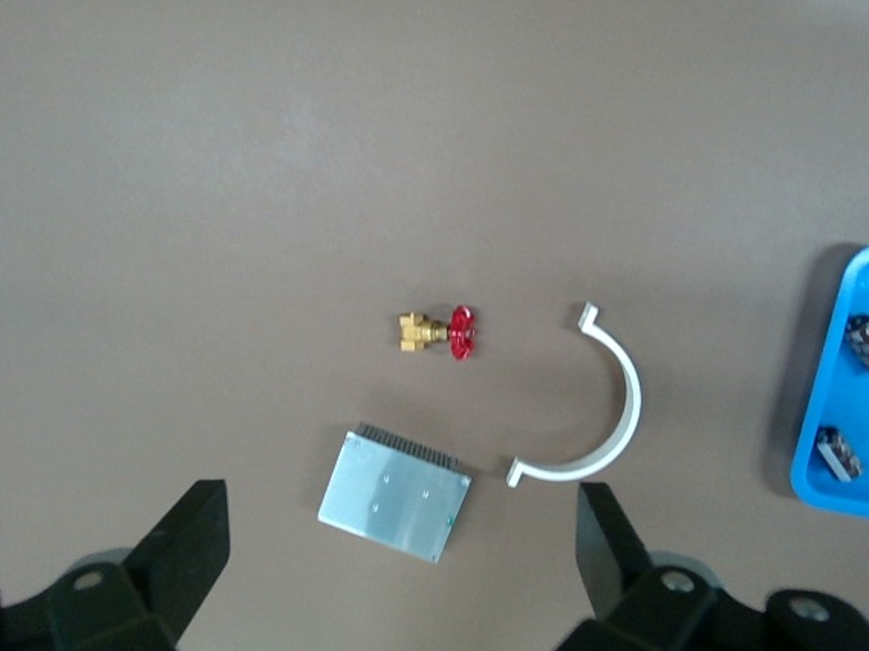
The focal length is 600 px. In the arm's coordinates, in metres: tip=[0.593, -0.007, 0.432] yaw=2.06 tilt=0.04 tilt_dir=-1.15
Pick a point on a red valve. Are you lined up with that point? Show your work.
Red valve: at (462, 318)
Going straight down, the gripper lands at: (448, 315)
Gap right in the image ≈ 0.014 m
Gap up in the image ≈ 0.001 m
Image right, in the arm's axes = (cos(yaw), sin(yaw)) = (cos(2.06), sin(2.06)) = (-0.470, 0.883)
Image up, in the arm's axes = (-sin(yaw), cos(yaw)) = (-0.883, -0.470)
Move = gap right × image right + gap up × image up = 0.014 × (-0.470, 0.883) + 0.001 × (-0.883, -0.470) = (-0.007, 0.012) m
Goal = tip + move = (0.593, -0.007) + (-0.007, 0.012) = (0.586, 0.005) m
Distance to move = √((-0.007)² + 0.012²) = 0.014 m
Lined up (within 0.02 m)? 0.014 < 0.02, so yes
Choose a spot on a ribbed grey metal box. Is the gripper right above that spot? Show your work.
Ribbed grey metal box: at (395, 494)
Going straight down, the gripper lands at: (448, 315)
Gap right in the image ≈ -0.055 m
Gap up in the image ≈ -0.174 m
Image right, in the arm's axes = (cos(yaw), sin(yaw)) = (cos(2.06), sin(2.06)) = (-0.470, 0.883)
Image up, in the arm's axes = (-sin(yaw), cos(yaw)) = (-0.883, -0.470)
Move = gap right × image right + gap up × image up = -0.055 × (-0.470, 0.883) + (-0.174) × (-0.883, -0.470) = (0.179, 0.033) m
Goal = tip + move = (0.593, -0.007) + (0.179, 0.033) = (0.772, 0.026) m
Distance to move = √(0.179² + 0.033²) = 0.182 m
Lined up (within 0.02 m)? 0.182 ≥ 0.02, so no
